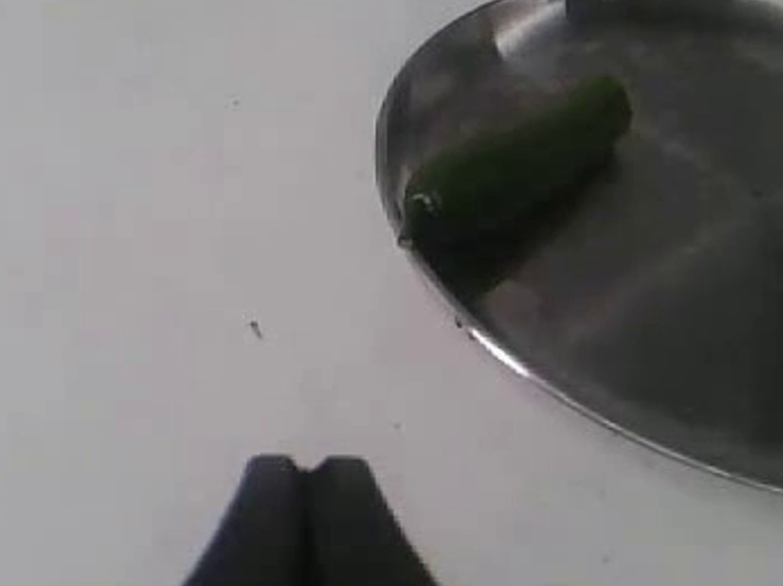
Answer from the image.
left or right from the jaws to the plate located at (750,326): right
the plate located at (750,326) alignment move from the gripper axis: right 13.1cm and down 6.6cm
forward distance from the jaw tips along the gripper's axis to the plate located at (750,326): 19.6cm
